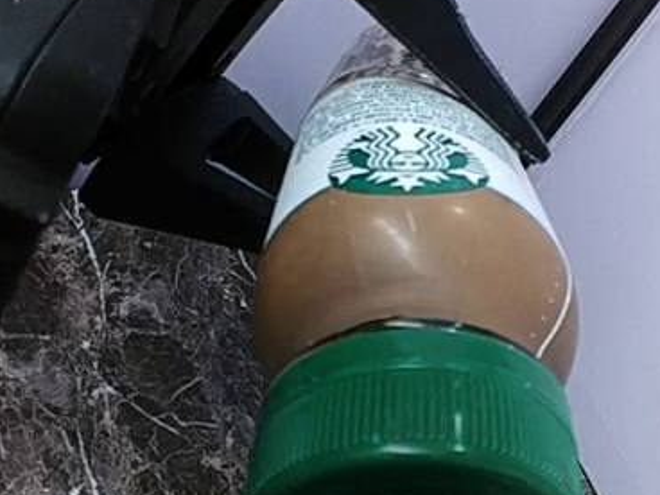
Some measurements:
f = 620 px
**how much further back is point 126,199 compared to point 558,468**
about 75mm

**From point 126,199, how far is point 384,122?**
about 63mm

**Judge whether point 174,104 lies more than 200mm away from the camera. (yes/no)**
no

**Point 651,339 to point 174,104, how far?**
about 630mm

**What's the camera's distance to point 501,356?**
about 62mm

**i need the depth for point 384,122**
about 98mm

**farther from camera: point 287,302 or point 651,339?**
point 651,339

**Not the pixel distance, the real one: how far is point 558,468 from point 287,302?**
about 39mm

